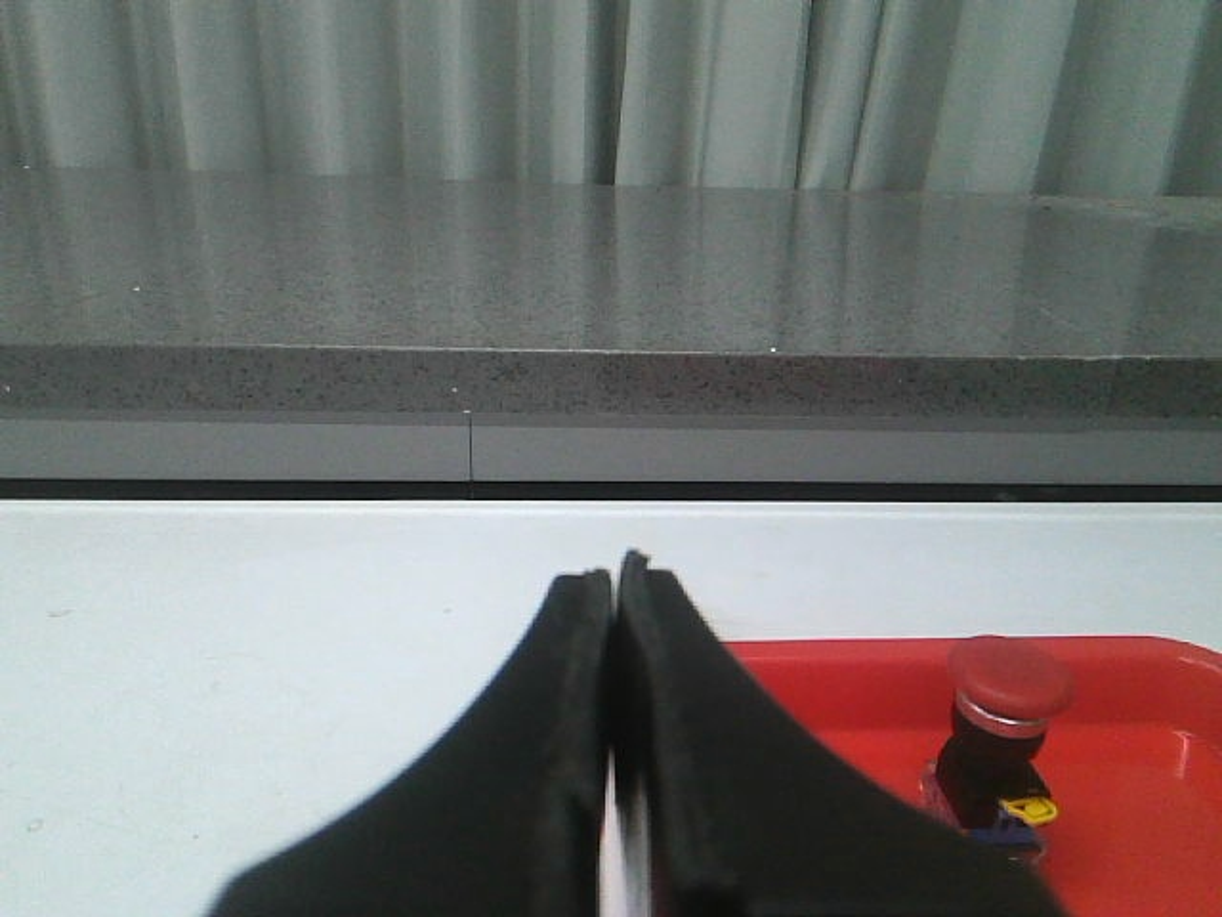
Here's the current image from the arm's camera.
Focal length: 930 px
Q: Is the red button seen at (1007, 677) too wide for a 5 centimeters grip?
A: No
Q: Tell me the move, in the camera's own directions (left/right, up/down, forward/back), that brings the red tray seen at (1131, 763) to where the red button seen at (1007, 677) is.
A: 8.4 centimeters left, then 5.7 centimeters up, then 8.1 centimeters back
